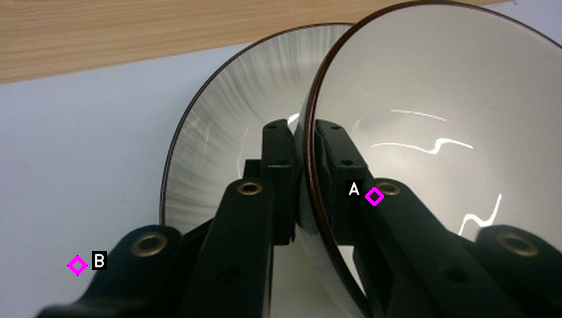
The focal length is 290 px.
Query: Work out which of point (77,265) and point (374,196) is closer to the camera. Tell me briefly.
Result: Should be point (374,196).
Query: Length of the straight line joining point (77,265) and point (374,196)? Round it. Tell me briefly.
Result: Approximately 5 inches.
